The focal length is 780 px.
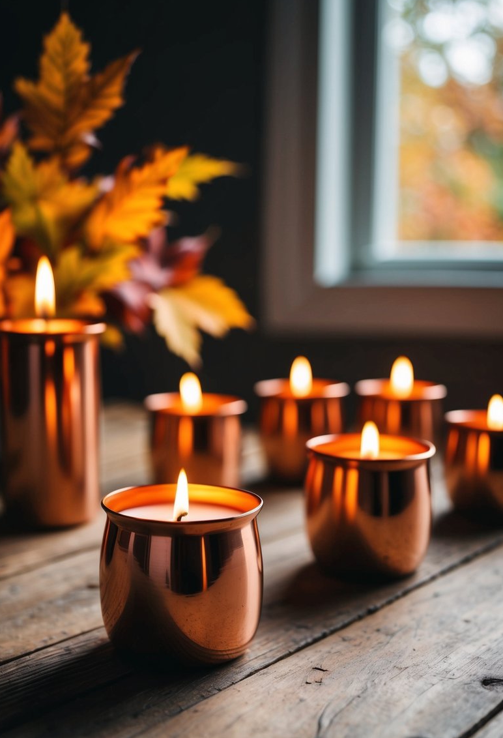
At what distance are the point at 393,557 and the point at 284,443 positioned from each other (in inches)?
12.4

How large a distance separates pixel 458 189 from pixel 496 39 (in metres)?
0.25

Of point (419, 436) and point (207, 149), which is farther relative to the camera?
point (207, 149)

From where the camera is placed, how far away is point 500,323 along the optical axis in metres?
1.21

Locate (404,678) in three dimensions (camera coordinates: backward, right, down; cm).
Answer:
(-50, 10, 20)

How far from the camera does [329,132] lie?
53.0 inches

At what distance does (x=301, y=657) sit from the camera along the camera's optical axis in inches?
21.0

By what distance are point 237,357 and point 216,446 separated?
2.07 ft

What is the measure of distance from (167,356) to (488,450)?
86 cm

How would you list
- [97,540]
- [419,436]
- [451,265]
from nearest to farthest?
[97,540] → [419,436] → [451,265]

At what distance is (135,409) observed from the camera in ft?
4.56

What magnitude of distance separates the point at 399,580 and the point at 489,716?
0.69ft

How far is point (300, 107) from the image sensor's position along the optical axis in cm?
133

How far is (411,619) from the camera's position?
0.59m

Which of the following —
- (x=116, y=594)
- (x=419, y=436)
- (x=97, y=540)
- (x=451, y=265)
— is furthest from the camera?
(x=451, y=265)

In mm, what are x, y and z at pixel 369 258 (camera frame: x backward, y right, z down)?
(-1420, 216, -202)

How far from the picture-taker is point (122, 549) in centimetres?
51

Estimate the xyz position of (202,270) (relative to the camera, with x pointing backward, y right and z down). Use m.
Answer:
(-1.49, -0.09, -0.19)

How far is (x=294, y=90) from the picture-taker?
1.33 metres

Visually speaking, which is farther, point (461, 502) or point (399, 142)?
point (399, 142)

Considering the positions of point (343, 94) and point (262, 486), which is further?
point (343, 94)

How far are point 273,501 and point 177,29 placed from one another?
3.15ft

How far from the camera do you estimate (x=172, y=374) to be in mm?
1539
